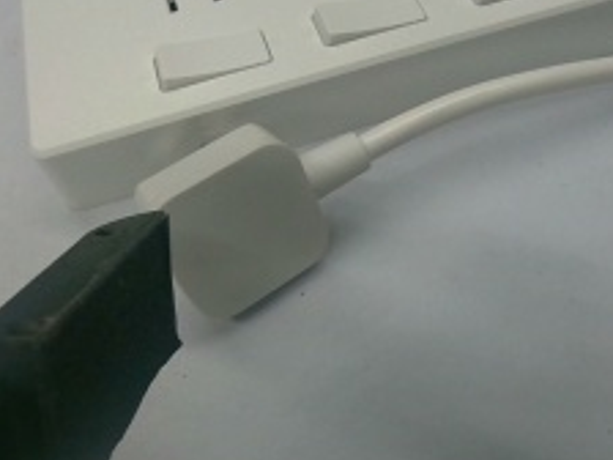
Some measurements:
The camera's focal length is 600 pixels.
Camera distance of pixel (354, 340)?
a: 21.0 cm
b: 14.0 cm
b
Camera distance of pixel (269, 9)?
a: 8.3 cm
b: 16.5 cm
b
Camera distance of pixel (102, 113)?
a: 10.0 cm
b: 15.2 cm
b
Camera distance of pixel (488, 395)?
a: 13.1 cm
b: 19.8 cm
a
